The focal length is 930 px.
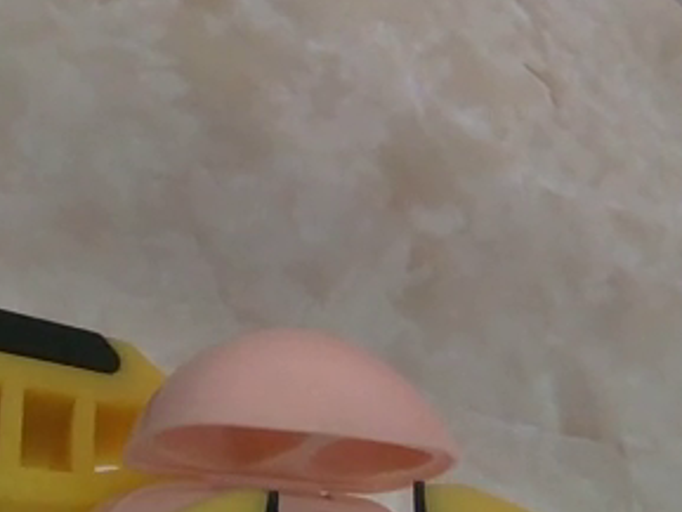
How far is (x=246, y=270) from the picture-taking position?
0.379 metres

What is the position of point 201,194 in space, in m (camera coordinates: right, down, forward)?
(-0.058, -0.026, 0.384)

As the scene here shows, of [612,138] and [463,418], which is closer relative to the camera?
[463,418]

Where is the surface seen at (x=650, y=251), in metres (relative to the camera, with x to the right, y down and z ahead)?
(0.150, -0.003, 0.450)

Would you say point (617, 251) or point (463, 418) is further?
point (617, 251)

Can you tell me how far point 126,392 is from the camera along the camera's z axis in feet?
0.446

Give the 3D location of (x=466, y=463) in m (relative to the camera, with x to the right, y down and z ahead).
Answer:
(0.050, 0.083, 0.382)

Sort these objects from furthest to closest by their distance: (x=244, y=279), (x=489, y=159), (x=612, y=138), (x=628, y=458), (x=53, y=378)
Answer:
(x=612, y=138), (x=489, y=159), (x=628, y=458), (x=244, y=279), (x=53, y=378)

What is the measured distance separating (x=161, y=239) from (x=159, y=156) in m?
0.037

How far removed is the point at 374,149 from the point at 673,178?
0.538 ft

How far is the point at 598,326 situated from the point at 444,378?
0.083 metres

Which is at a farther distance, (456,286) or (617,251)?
(617,251)

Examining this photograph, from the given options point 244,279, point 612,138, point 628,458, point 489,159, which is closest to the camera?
point 244,279

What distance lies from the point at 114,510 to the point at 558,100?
386mm

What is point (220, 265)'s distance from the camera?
0.376 m

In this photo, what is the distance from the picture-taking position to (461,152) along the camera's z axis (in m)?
0.434

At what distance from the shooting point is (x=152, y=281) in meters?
0.364

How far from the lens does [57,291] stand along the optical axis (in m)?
0.351

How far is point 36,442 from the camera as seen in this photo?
13.0cm

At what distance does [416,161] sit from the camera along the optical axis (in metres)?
0.424

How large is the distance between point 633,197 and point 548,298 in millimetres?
79

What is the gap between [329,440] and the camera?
120 mm

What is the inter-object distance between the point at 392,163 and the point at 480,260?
0.058 meters
